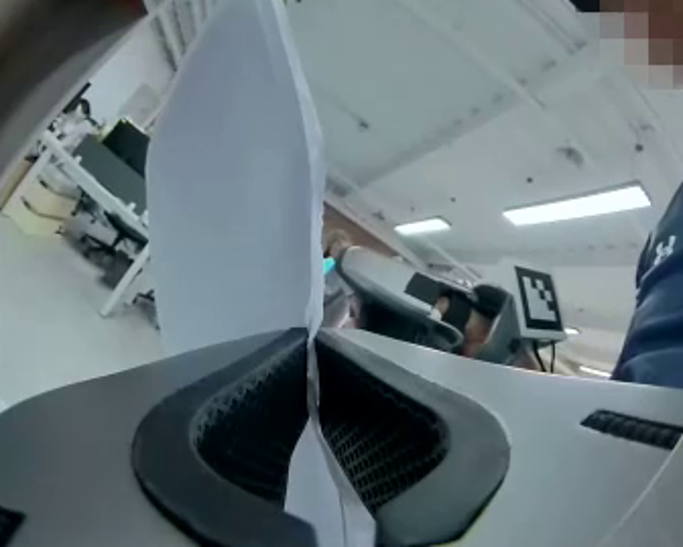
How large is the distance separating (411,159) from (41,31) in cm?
328.9

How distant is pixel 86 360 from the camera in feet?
4.858

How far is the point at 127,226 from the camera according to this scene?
262.8 cm

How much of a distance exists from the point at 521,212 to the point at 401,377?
281.6 cm

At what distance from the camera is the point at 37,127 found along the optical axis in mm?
216

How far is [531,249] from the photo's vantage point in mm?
3614

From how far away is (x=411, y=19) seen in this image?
5.329 feet

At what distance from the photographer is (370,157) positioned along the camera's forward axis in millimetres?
3737

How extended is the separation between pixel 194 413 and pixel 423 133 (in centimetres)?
315.4

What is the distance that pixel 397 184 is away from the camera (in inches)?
152.99

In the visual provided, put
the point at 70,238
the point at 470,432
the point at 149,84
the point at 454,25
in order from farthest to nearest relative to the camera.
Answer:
1. the point at 149,84
2. the point at 70,238
3. the point at 454,25
4. the point at 470,432

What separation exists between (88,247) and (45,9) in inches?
128.15

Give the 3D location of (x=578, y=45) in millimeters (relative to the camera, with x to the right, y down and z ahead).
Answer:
(1407, -1151, 1225)

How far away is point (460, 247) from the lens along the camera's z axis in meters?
4.643

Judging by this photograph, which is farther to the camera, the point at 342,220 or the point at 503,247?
the point at 342,220

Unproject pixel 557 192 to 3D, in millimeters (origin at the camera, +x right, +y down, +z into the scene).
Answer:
(1943, -606, 2447)

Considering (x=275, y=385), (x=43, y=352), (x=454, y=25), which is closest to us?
(x=275, y=385)

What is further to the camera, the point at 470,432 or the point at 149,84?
the point at 149,84

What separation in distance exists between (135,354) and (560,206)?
322.7cm

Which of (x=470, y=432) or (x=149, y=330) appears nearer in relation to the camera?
(x=470, y=432)

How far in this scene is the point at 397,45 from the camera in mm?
1908

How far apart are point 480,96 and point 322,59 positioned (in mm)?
1505

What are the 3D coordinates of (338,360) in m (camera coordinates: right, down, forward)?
(-0.001, 0.028, 0.101)
